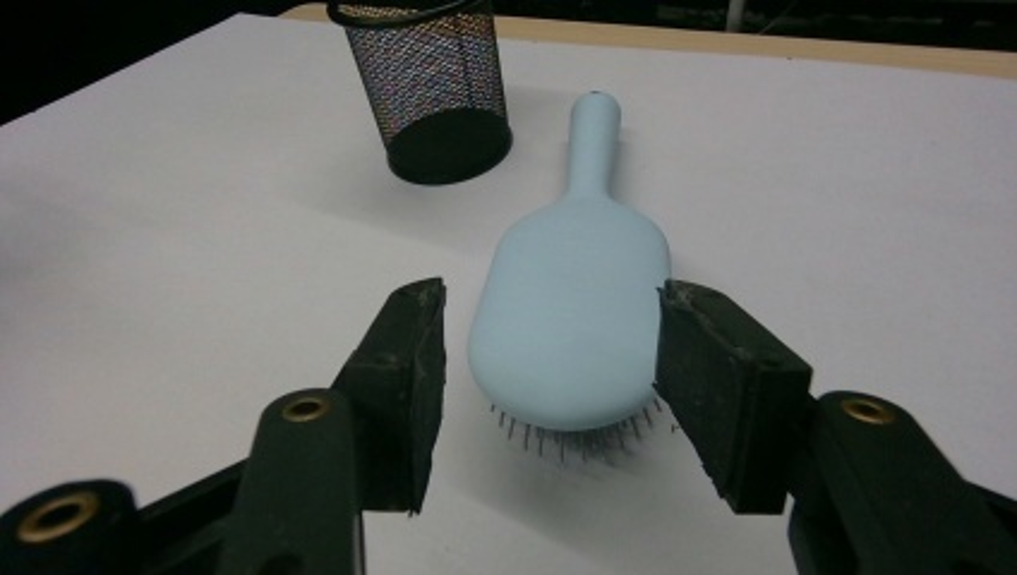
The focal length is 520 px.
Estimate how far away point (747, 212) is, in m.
0.265
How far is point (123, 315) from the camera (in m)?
0.272
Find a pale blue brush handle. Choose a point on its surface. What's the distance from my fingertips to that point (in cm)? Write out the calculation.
Where the fingertips would meet: at (548, 317), depth ≈ 11.2 cm
Pale blue brush handle: at (596, 109), depth ≈ 29.3 cm
Forward = object depth - fingertip depth = 29.3 - 11.2 = 18.1 cm
Right of the fingertips ≈ 4.1 cm
Down from the fingertips ≈ -10.7 cm
Straight-line distance = √(forward² + right² + down²) = √(18.1² + 4.1² + (-10.7)²) = 21.4 cm
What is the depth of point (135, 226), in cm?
32.9
